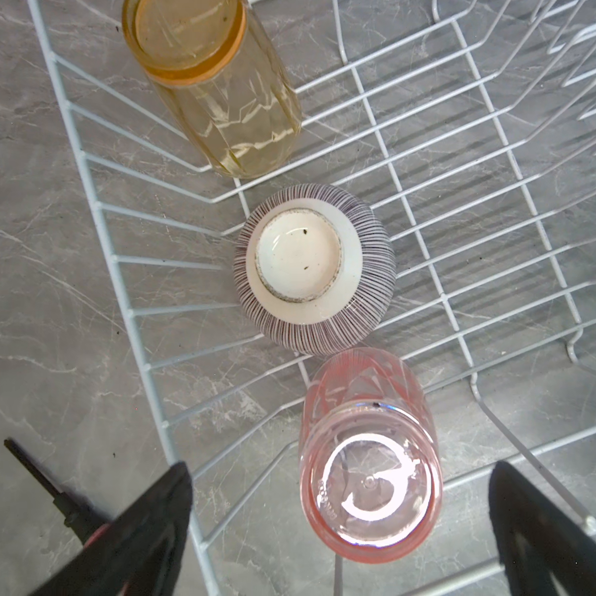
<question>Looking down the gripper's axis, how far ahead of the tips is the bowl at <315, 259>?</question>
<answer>4.5 inches.</answer>
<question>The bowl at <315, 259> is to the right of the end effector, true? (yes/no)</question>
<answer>No.</answer>
